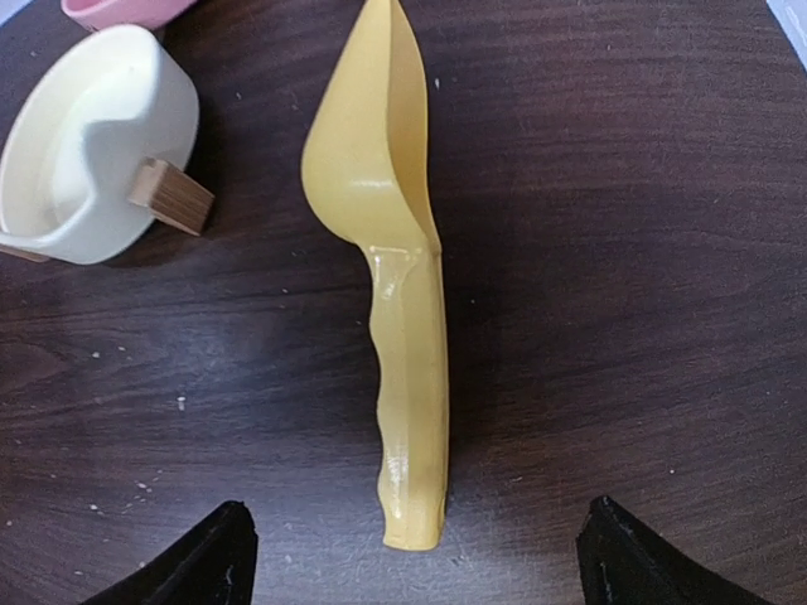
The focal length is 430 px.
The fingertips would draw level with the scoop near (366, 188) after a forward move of 69 millimeters.
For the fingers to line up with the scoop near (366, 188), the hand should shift 15 millimeters to the left.
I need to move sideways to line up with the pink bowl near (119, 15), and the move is 177 millimeters to the left.
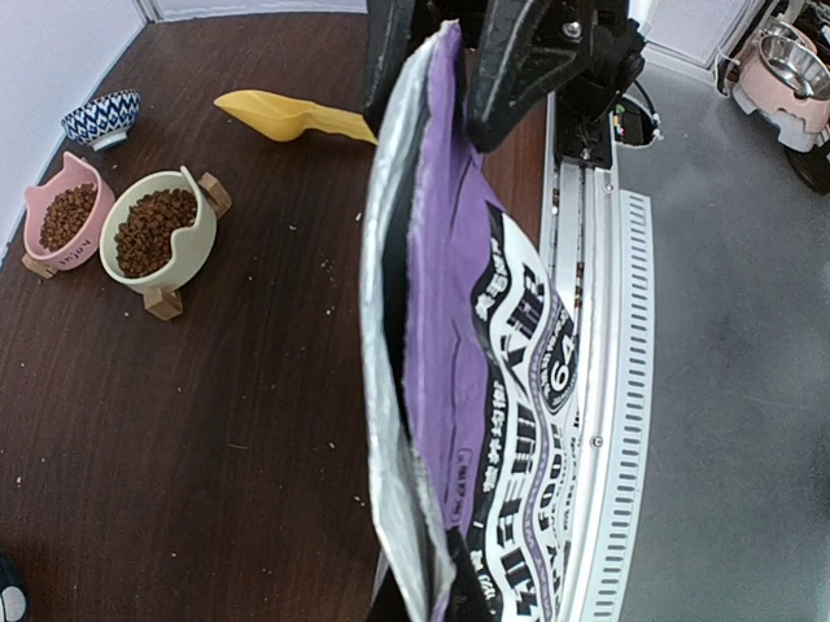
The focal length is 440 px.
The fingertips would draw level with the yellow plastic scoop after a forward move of 402 millimeters.
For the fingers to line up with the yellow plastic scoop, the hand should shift 160 millimeters to the left.
